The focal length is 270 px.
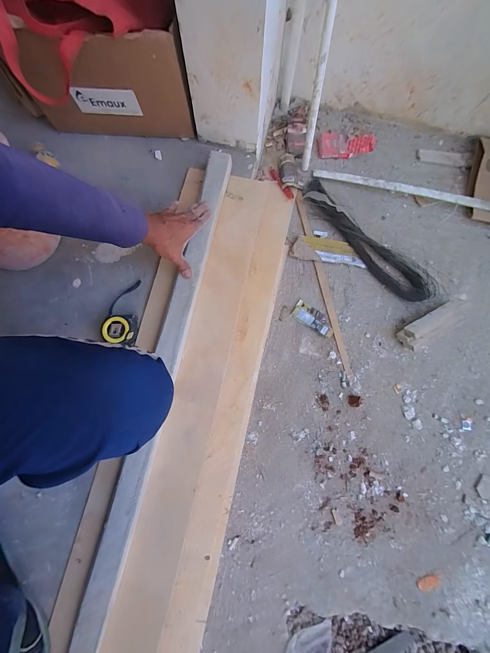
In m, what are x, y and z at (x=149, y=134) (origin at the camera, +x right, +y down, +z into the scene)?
(-0.247, -0.497, 0.692)

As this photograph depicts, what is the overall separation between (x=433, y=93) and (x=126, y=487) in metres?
1.21

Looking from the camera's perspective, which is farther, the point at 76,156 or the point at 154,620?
the point at 76,156

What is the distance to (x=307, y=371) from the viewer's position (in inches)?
26.61

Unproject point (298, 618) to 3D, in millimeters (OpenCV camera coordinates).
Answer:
(116, 629, 577)

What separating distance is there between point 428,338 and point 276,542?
1.948 feet

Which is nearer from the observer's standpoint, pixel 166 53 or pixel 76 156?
pixel 166 53

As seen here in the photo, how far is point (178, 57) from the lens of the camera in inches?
20.59

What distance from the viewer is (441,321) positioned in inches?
25.94

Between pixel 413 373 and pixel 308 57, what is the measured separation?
2.864 feet

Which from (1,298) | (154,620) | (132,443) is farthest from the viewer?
(1,298)

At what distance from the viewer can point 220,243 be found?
0.64 metres

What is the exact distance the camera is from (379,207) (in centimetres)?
76.8

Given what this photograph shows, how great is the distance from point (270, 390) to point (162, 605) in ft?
1.48

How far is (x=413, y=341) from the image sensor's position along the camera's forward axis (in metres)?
0.65

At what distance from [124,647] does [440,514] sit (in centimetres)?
69.3

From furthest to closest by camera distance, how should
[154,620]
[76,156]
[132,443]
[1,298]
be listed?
[76,156] → [1,298] → [154,620] → [132,443]

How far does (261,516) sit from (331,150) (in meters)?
0.98

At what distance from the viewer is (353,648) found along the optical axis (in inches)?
22.31

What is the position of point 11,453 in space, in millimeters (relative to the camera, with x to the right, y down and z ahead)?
(-241, 131, 275)

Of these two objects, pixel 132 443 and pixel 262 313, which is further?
pixel 262 313

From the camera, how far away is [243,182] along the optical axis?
68.0cm

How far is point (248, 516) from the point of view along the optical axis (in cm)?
60.6
